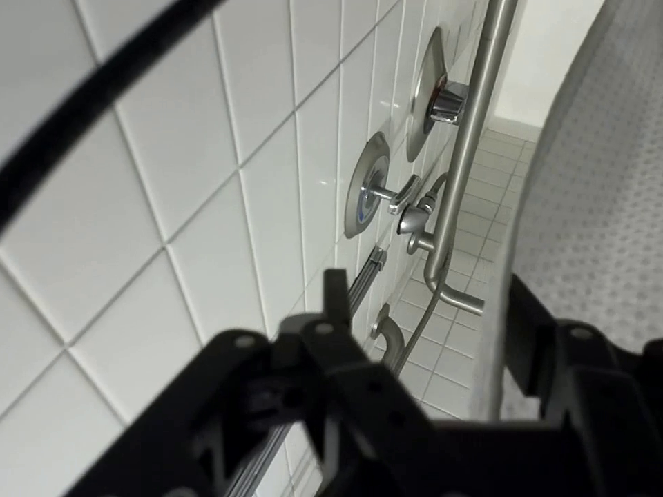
What depth does the camera see the surface at column 126, row 347 at?
Answer: Somewhere near 304 millimeters.
What is the Euclidean distance between the steel grab bar near column 469, row 138 and the surface at column 34, row 300?
Answer: Close to 782 millimeters.
The steel grab bar near column 469, row 138 — depth?
Answer: Approximately 880 millimeters.
Is the surface at column 164, row 203 at a shallower depth than the surface at column 389, row 371? (Y/N)
Answer: N
what depth is the surface at column 176, row 34 at
Answer: Maybe 247 millimeters.
For this image, determine the depth of the surface at column 31, row 41.
Answer: Maybe 184 millimeters.
